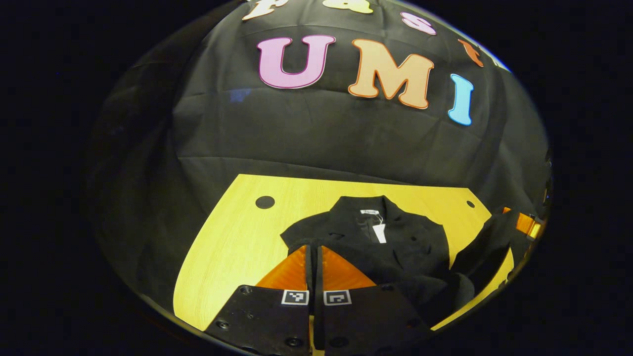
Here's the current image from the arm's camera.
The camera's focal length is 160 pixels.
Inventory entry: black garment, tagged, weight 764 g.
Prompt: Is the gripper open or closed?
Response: The gripper looks closed or nearly closed, with its two fingers close together.

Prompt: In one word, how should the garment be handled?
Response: Gently

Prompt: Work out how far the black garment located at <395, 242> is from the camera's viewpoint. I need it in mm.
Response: 273

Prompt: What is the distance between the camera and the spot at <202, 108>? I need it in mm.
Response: 471

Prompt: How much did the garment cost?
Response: I can't tell the garment's price from the photo.

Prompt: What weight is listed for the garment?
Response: The listed weight is 764 g.

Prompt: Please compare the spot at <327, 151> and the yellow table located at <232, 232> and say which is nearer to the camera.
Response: yellow table located at <232, 232>

